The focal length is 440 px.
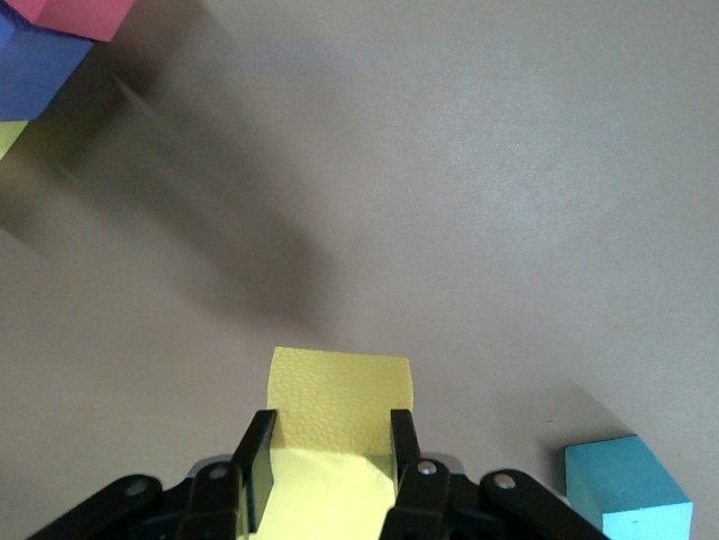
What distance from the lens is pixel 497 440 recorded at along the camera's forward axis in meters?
0.341

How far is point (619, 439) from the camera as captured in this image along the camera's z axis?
0.339m

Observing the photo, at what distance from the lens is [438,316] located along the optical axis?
300 millimetres

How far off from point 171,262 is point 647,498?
0.359 m

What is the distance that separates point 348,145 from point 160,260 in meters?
0.145

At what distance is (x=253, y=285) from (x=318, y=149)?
3.94 inches

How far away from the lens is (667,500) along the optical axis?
290 millimetres

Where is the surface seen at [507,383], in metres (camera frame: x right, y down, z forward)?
(0.107, 0.082, 0.321)

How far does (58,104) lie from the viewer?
0.819 ft

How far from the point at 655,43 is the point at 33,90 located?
33.7 centimetres

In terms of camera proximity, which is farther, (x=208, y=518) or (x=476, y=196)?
(x=476, y=196)

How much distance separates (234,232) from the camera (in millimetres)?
278

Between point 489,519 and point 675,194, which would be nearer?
point 489,519

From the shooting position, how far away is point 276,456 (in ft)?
0.473

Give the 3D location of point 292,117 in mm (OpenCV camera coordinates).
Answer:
(-40, -89, 252)

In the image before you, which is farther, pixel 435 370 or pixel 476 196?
pixel 435 370

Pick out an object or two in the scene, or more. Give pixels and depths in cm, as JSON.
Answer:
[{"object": "yellow block", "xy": [340, 393], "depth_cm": 16.6}, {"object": "loose light blue block", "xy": [624, 484], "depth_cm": 30.6}]

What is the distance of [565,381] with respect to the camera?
32.1 centimetres
